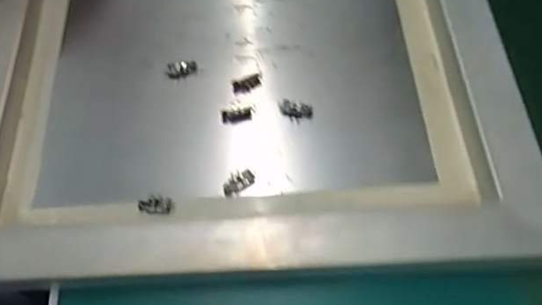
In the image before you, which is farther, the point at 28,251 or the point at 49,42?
the point at 49,42

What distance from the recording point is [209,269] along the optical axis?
30.7cm

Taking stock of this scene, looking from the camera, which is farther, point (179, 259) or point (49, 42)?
point (49, 42)

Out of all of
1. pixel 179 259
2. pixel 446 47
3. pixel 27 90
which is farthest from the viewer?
pixel 446 47

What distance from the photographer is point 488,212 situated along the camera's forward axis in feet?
1.039

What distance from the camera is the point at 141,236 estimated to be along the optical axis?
1.043 ft

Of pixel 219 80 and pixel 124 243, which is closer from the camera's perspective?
pixel 124 243

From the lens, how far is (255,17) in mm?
445

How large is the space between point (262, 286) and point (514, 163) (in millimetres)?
302

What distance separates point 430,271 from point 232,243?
0.420ft

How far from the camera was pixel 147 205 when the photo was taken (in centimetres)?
34.8

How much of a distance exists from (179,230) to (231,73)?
149 millimetres

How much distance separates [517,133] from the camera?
47.2cm

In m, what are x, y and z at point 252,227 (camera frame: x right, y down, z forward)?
(-0.012, 0.048, 0.317)

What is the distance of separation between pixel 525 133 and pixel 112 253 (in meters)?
0.376

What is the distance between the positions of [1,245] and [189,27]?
0.240m

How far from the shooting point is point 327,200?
33.8 centimetres

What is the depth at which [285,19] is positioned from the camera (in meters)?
0.437

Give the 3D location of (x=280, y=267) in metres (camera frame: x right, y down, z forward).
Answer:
(0.006, 0.072, 0.308)

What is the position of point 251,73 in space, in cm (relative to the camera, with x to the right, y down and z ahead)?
(-1.6, -6.4, 40.8)

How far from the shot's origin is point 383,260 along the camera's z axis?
30.9 centimetres

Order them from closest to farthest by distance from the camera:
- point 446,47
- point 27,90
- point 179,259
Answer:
1. point 179,259
2. point 27,90
3. point 446,47

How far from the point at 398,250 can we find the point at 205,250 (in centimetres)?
12.0
